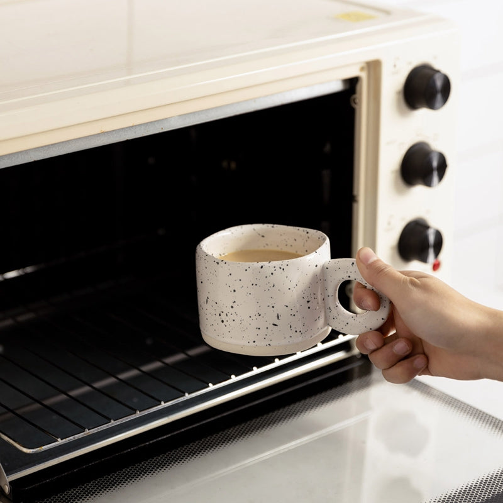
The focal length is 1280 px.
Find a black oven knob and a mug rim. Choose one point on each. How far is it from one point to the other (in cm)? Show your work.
Black oven knob: pixel (426, 88), depth ≈ 95.1 cm
Mug rim: pixel (258, 227), depth ≈ 93.7 cm
Offset in the image plane ≈ 16.2 cm
Depth offset = 95.1 - 93.7 = 1.4 cm
Total distance = √(offset in the image plane² + depth offset²) = √(16.2² + 1.4²) = 16.3 cm
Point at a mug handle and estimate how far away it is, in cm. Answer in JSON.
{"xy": [335, 306], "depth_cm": 89.2}
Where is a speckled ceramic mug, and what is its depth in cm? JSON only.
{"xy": [275, 292], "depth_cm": 86.7}
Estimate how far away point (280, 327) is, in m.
0.878
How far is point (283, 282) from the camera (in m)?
0.865
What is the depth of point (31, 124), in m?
0.818
